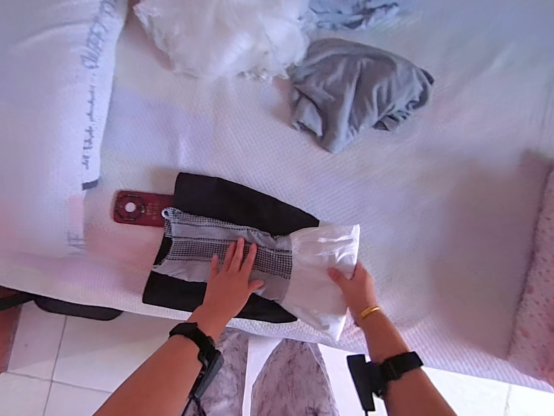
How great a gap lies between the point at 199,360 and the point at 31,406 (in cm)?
154.9

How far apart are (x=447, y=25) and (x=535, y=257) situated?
0.649 m

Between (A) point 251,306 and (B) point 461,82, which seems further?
(B) point 461,82

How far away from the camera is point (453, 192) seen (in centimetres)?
66.2

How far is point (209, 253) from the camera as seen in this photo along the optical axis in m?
0.570

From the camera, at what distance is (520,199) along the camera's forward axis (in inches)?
25.35

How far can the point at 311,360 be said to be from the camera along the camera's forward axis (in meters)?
0.757

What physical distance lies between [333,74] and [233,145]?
29.6 centimetres

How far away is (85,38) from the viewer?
20.13 inches

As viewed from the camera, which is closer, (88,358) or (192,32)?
(192,32)

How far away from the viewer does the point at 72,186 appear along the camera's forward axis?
53.9cm

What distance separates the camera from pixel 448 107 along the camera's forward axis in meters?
0.640

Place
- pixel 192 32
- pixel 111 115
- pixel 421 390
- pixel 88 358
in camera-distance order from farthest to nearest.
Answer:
1. pixel 88 358
2. pixel 111 115
3. pixel 192 32
4. pixel 421 390

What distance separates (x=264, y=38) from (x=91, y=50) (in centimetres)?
37.9

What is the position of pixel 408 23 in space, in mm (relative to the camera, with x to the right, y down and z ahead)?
(361, -504, 652)

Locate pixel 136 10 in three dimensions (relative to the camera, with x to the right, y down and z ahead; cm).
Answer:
(-30.1, -42.1, 50.8)

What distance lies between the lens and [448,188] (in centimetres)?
65.7

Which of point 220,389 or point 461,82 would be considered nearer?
point 220,389

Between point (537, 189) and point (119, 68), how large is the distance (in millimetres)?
1130

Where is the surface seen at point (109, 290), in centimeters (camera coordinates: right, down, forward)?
(-42.8, 21.2, 60.9)

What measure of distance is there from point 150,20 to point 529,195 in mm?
1042

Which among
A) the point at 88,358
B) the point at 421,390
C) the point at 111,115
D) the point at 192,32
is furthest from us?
the point at 88,358

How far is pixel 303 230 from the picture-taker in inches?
21.00
